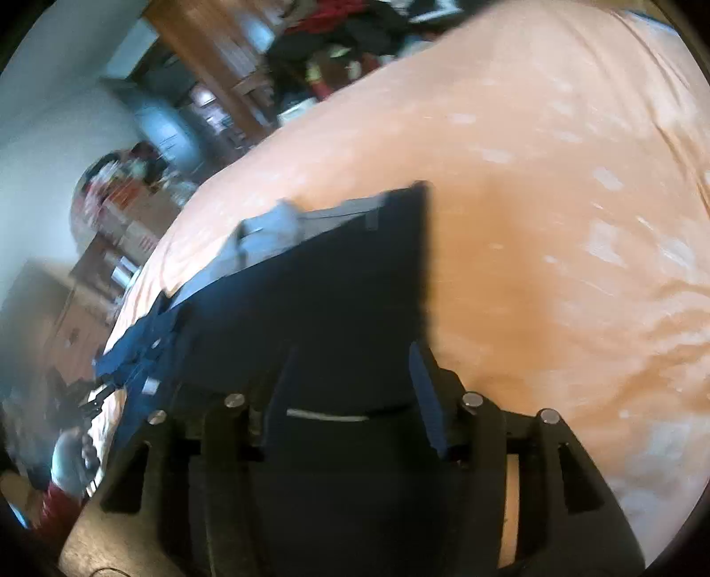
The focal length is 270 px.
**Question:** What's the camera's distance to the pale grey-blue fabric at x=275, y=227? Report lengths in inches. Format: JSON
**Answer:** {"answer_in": 16.0}

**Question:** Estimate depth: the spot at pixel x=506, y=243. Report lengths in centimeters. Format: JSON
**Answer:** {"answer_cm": 20.8}

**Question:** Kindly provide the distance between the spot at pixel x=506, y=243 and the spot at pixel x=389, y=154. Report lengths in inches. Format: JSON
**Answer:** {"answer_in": 10.5}

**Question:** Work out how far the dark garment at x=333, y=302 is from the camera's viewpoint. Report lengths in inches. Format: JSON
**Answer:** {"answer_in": 9.9}

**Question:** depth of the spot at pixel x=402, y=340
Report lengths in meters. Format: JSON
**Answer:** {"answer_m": 0.197}

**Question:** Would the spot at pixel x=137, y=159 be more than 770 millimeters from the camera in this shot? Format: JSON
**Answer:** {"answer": true}

